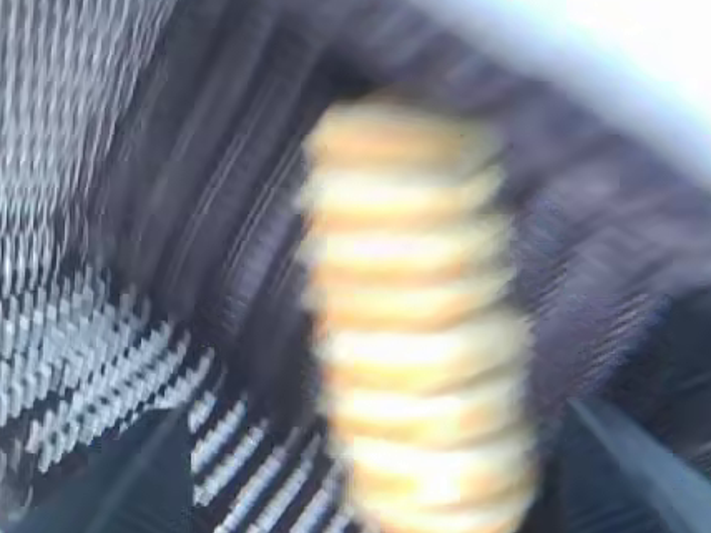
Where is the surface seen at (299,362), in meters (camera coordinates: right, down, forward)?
(-0.021, 0.036, 0.321)

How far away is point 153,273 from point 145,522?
0.789ft

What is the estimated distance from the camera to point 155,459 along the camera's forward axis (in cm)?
10.3

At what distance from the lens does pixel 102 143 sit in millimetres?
331

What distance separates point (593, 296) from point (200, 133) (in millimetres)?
156

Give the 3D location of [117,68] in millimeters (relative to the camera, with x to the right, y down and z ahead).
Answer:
(-89, -74, 318)

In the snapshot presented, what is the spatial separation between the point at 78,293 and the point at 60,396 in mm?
48

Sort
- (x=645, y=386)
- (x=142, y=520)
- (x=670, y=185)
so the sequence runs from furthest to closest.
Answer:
(x=645, y=386), (x=670, y=185), (x=142, y=520)

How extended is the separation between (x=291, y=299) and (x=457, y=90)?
14.5cm

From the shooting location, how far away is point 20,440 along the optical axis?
27.8cm

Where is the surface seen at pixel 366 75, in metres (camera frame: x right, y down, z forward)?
(0.004, -0.068, 0.303)

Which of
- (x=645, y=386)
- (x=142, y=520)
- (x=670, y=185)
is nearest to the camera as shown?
(x=142, y=520)

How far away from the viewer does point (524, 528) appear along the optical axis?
0.304 metres

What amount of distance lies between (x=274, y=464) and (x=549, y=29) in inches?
7.26

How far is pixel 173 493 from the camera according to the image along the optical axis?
0.112m

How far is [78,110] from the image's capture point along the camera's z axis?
0.317m

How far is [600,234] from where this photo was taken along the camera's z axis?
0.288m

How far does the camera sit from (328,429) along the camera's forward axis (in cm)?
32.0

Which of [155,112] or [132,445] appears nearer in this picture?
[132,445]

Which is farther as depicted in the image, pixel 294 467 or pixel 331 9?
pixel 294 467

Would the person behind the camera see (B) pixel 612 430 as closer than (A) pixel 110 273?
Yes

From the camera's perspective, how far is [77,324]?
323mm

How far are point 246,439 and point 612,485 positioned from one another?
0.235 meters
